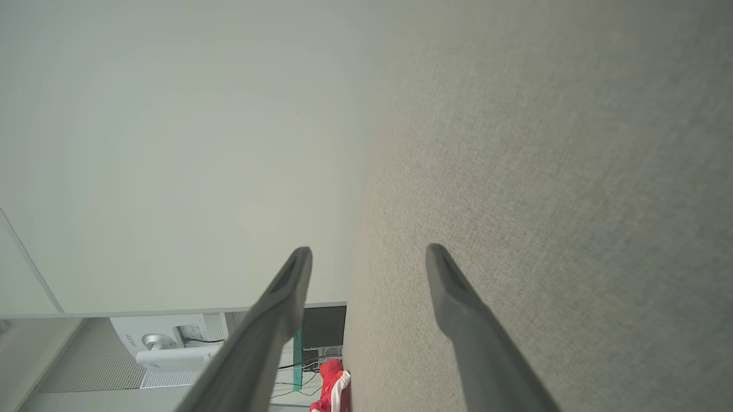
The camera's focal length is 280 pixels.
Query: Is the spot at (x=178, y=363) less than 660 mm from the camera? Answer yes or no.
Result: no
Query: From where this photo was taken, how far away is the spot at (x=240, y=304)?
Result: 1010 mm
Query: In this picture, how far from the camera is the spot at (x=669, y=246)?
Result: 85 mm
Query: Find the depth of the spot at (x=633, y=241).
Result: 95 mm
